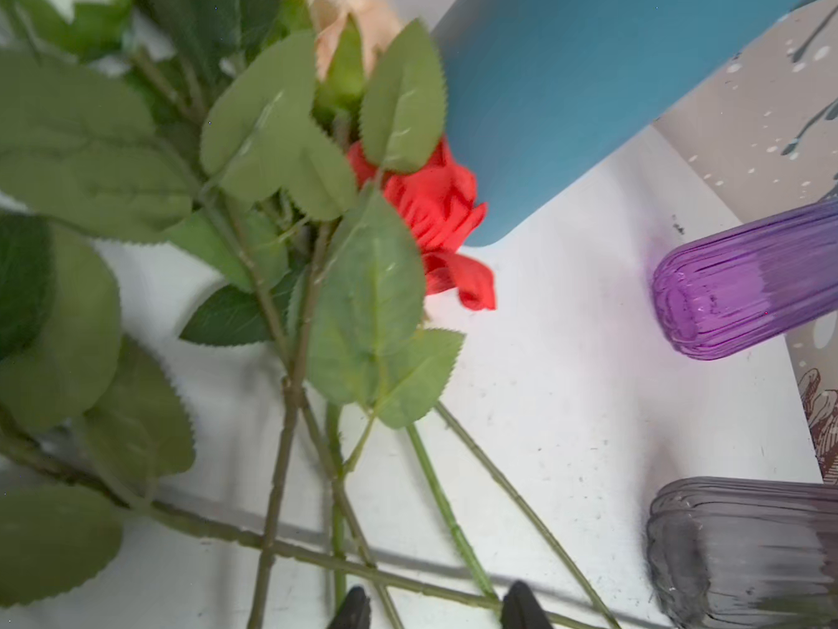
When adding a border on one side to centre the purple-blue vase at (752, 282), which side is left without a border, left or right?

left

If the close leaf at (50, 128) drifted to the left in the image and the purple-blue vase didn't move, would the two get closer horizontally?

no

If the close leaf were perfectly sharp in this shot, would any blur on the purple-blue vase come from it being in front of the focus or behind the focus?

behind the focus

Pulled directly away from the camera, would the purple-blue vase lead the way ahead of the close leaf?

yes

